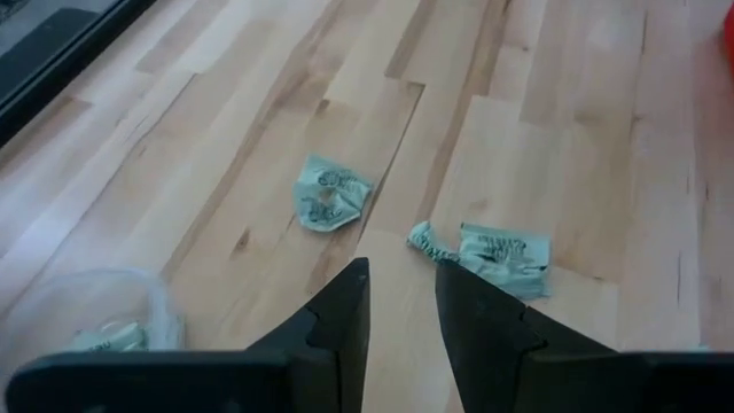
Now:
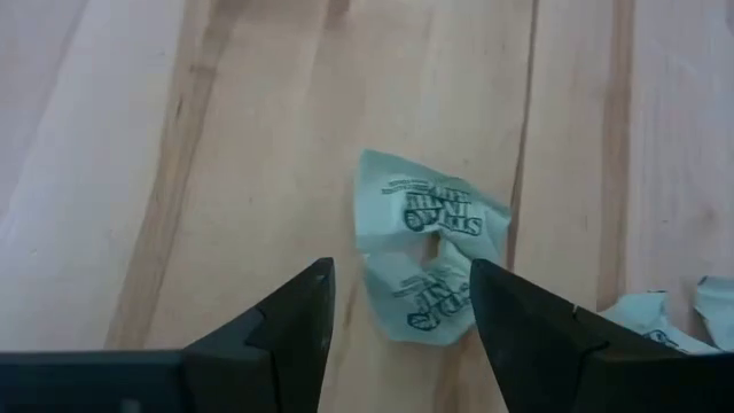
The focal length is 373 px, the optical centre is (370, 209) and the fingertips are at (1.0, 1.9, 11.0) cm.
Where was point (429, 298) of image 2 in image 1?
[319, 207]
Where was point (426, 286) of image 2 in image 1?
[321, 204]
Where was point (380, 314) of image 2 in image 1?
[297, 211]
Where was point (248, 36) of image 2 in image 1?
[283, 115]
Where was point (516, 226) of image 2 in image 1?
[378, 194]
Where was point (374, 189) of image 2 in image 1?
[310, 170]
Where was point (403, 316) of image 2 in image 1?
[307, 213]
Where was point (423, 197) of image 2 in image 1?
[331, 175]
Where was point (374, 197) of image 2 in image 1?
[309, 172]
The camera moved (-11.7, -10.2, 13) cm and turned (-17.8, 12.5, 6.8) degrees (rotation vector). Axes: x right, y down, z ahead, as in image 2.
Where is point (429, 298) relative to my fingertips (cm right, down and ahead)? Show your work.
Match in image 1: (319, 207)
Lens distortion: small
Corrected for the turn = (319, 207) rotated by (17.8, -12.5, -6.8) degrees = (219, 95)
Disparity in x = 219 - 429 = -210 px
Pixels from centre = 219 - 370 = -151 px
Depth = (focal length × move right - pixels from centre × move ahead) / disparity = (373 × (-11.7) - (-151) × 13) / (-210) = (-4364.1 - (-1963)) / (-210) = -2401.1 / (-210) = 11.4 cm
Right of the camera = (x - centre x) × depth / focal length = (429 - 370) × 11.4 / 373 = 1.8 cm
Down from the camera = (y - centre y) × depth / focal length = (298 - 209) × 11.4 / 373 = 2.7 cm
From the fingertips = (right, down, depth) - fingertips = (1.8, 2.7, 11.4) - (1.0, 1.9, 11.0) = (0.8, 0.8, 0.4) cm
Would closing now pinch that exact spot? yes
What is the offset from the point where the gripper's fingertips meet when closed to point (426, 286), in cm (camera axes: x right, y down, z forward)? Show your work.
Match in image 1: (321, 204)
Lens distortion: small
Corrected for the turn = (321, 204) rotated by (17.8, -12.5, -6.8) degrees = (221, 92)
Disparity in x = 221 - 426 = -205 px
Pixels from centre = 221 - 370 = -149 px
Depth = (focal length × move right - pixels from centre × move ahead) / disparity = (373 × (-11.7) - (-149) × 13) / (-205) = (-4364.1 - (-1937)) / (-205) = -2427.1 / (-205) = 11.8 cm
Right of the camera = (x - centre x) × depth / focal length = (426 - 370) × 11.8 / 373 = 1.8 cm
Down from the camera = (y - centre y) × depth / focal length = (286 - 209) × 11.8 / 373 = 2.4 cm
From the fingertips = (right, down, depth) - fingertips = (1.8, 2.4, 11.8) - (1.0, 1.9, 11.0) = (0.8, 0.5, 0.8) cm
Would closing now pinch that exact spot? maybe
